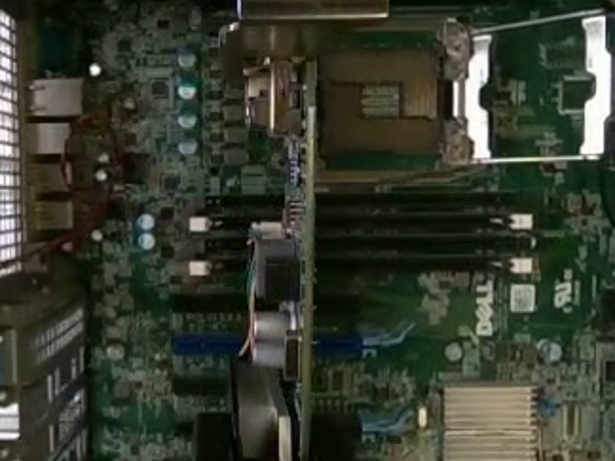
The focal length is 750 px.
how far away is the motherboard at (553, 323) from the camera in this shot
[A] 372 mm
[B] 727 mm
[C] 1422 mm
[A] 372 mm
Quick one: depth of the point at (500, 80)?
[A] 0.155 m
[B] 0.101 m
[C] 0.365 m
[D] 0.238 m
[C] 0.365 m
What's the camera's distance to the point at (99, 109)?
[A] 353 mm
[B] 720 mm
[A] 353 mm
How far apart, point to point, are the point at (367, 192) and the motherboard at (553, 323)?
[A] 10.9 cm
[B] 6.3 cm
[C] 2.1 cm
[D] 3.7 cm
[A] 10.9 cm
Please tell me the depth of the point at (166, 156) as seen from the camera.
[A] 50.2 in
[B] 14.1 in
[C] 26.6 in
[B] 14.1 in
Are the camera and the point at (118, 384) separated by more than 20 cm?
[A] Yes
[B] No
[A] Yes
